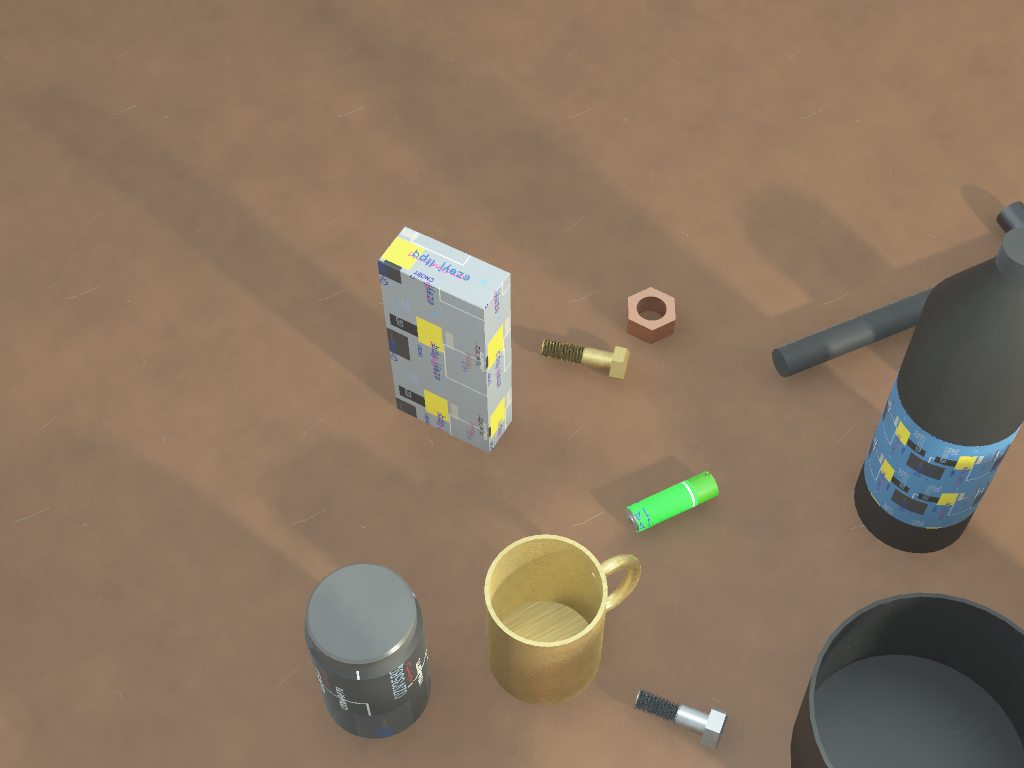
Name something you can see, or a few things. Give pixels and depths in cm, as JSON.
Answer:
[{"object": "bottle", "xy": [949, 407], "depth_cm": 93.9}, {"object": "jar", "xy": [368, 650], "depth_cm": 91.3}]

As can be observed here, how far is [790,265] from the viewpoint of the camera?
49.14 inches

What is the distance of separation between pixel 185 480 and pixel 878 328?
56.8 centimetres

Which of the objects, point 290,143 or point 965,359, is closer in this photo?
point 965,359

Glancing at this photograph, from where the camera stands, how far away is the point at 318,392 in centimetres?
117.9

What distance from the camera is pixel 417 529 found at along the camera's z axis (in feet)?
3.640

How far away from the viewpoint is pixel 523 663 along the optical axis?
38.40 inches

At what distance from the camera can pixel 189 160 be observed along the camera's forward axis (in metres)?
1.320

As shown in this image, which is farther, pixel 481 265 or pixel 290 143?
pixel 290 143

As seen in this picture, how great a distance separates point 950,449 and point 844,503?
15.9 cm

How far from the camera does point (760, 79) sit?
4.500 feet

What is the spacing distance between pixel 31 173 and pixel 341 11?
13.33 inches

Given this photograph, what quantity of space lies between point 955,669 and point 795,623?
0.380 ft

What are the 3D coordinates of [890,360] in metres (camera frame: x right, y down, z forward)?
(0.310, -0.019, 1.193)

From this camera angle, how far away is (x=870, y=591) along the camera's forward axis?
107.8cm

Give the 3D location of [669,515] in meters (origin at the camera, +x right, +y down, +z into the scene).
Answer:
(0.119, 0.099, 1.100)

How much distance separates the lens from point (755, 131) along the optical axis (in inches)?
52.55

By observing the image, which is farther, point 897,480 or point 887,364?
point 887,364
